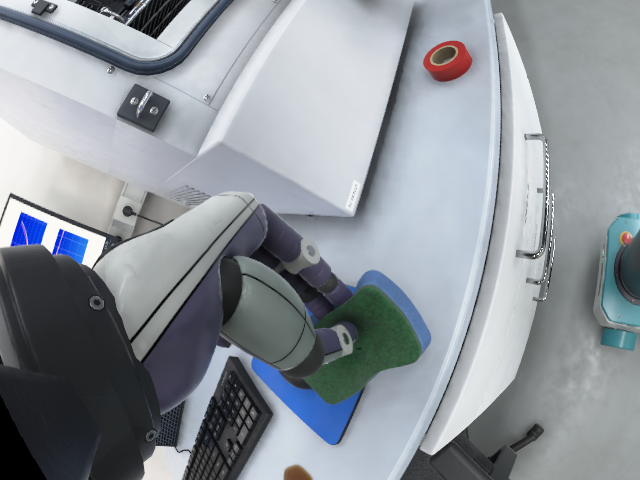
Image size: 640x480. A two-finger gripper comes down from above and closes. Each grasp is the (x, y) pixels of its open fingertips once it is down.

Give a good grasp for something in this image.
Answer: [[423, 77], [476, 49]]

